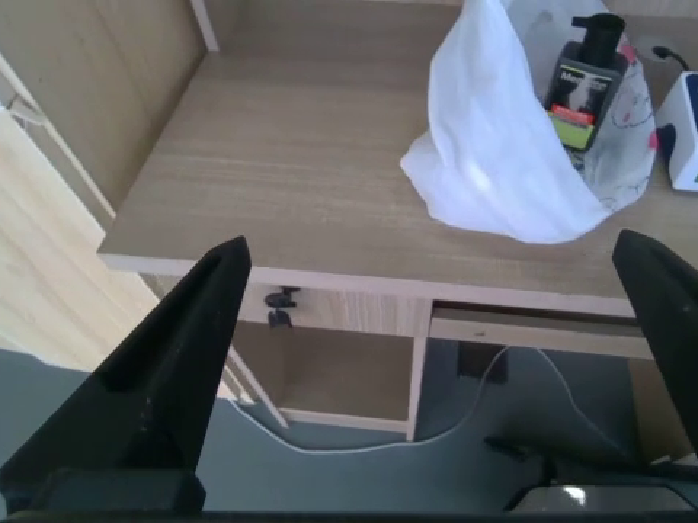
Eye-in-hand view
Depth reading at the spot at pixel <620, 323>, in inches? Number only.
19.1
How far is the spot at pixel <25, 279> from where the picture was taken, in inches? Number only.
27.2
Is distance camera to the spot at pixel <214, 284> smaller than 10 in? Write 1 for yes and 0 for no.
1
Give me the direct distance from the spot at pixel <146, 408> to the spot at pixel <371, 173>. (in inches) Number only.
16.8
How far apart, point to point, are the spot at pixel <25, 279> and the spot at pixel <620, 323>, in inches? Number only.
30.6
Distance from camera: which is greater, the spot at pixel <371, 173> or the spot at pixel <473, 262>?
spot at pixel <371, 173>
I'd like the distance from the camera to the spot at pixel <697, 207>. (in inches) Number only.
17.7
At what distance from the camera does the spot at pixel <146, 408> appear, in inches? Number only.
3.1
